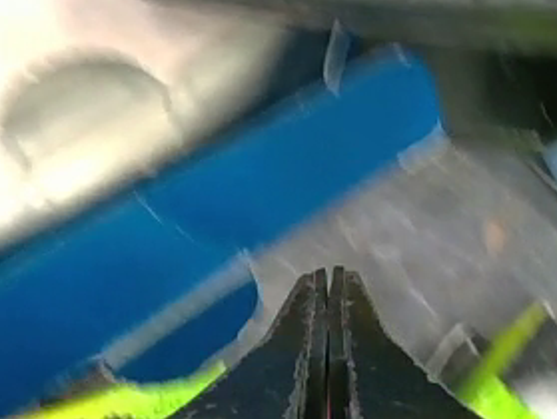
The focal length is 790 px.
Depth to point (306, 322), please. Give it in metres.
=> 0.115 metres
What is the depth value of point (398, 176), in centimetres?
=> 44.6 centimetres
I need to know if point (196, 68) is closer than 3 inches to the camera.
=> no
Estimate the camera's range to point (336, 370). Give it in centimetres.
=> 9.7 centimetres
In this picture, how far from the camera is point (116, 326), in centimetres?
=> 11.2 centimetres
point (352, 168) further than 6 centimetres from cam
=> yes
